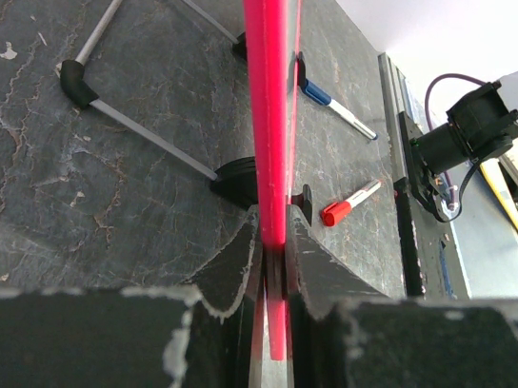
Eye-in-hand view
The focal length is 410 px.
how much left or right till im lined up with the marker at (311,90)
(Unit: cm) 3.5 centimetres right
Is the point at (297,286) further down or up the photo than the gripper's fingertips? Down
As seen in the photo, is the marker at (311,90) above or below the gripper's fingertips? Above
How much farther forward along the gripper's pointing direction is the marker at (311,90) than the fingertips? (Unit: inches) About 9.8 inches
